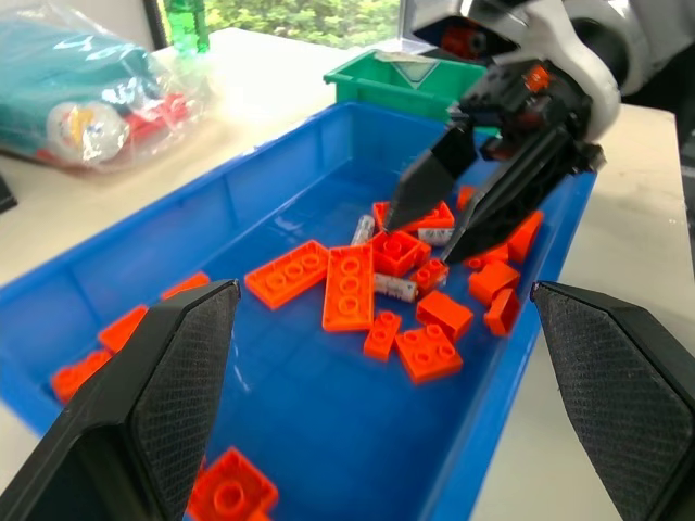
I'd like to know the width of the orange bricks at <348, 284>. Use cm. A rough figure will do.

3cm

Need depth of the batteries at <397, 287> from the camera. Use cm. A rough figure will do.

27cm

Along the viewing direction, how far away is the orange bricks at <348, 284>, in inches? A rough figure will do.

10in

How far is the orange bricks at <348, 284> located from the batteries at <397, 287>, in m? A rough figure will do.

0.03m

